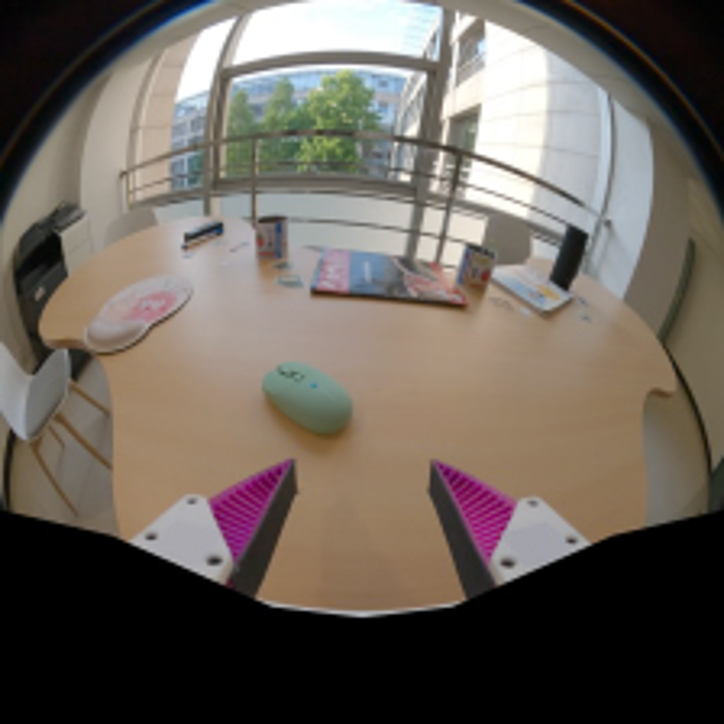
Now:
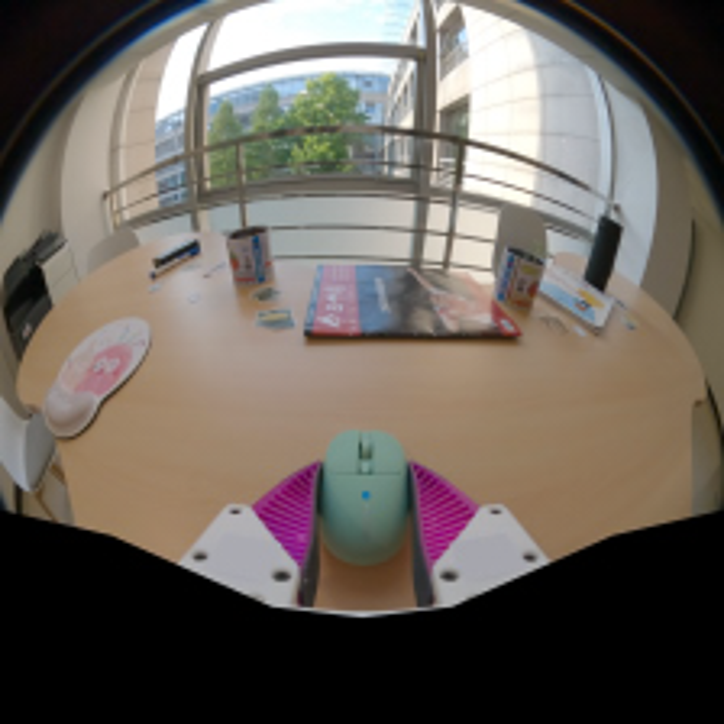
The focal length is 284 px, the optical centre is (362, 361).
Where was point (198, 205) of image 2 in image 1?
[212, 192]
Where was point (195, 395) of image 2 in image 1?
[232, 321]
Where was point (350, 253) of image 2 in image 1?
[349, 248]
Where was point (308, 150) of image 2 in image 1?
[317, 145]
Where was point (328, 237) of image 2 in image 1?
[329, 231]
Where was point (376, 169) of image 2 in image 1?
[382, 170]
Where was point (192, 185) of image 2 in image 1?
[208, 173]
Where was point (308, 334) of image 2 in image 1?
[313, 291]
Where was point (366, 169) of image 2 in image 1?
[373, 169]
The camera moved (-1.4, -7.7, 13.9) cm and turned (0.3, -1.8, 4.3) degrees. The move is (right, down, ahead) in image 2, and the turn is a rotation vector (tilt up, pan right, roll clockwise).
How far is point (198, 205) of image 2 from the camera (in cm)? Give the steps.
Match in image 1: (212, 192)
Lens distortion: too large to triangulate
Estimated depth ~ 148.9 cm
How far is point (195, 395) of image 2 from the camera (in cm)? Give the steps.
Match in image 1: (232, 321)
Lens distortion: too large to triangulate
Estimated depth ~ 24.7 cm
